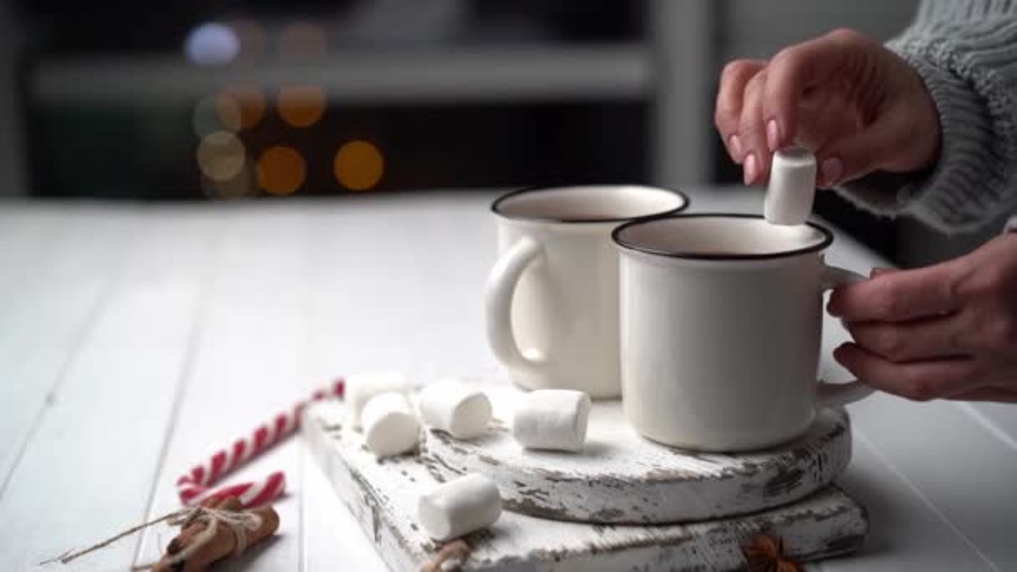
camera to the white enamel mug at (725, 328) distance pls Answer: 66.1cm
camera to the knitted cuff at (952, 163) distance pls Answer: 80.3cm
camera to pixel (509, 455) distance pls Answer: 68.8cm
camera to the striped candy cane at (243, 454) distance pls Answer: 77.7cm
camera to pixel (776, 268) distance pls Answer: 65.8cm
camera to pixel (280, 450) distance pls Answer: 79.4cm
